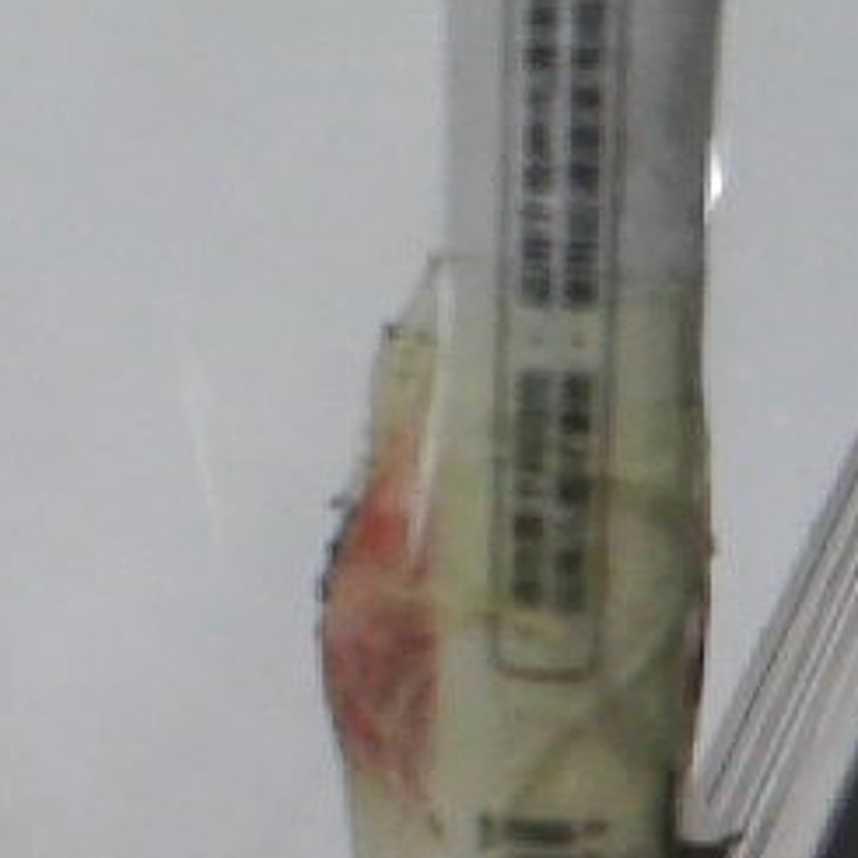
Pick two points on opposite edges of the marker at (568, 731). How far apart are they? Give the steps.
Actual size ≈ 1.4 cm
Edge pixels: (437, 727), (692, 735)
Apparent size = sqrt((692 - 437)^2 + (735 - 727)^2) = 255 px
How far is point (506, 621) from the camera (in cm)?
8.6
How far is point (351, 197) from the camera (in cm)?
22.0
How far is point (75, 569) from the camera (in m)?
0.19
